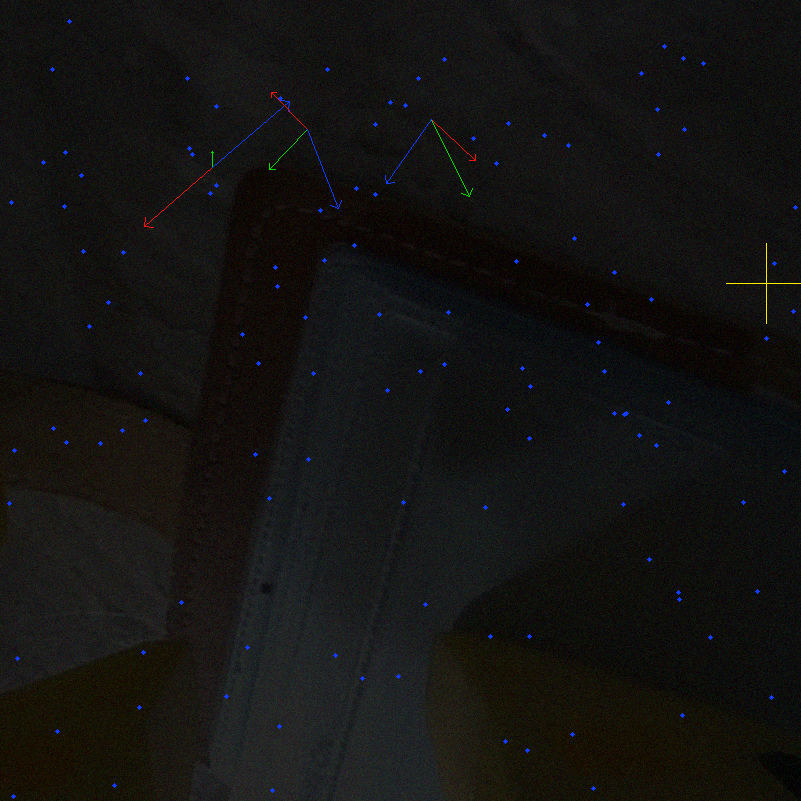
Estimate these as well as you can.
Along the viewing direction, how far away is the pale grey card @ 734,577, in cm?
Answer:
7.9 cm.
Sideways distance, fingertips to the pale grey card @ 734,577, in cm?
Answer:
4.1 cm to the right.
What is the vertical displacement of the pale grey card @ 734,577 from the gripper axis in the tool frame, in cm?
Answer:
2.0 cm up.
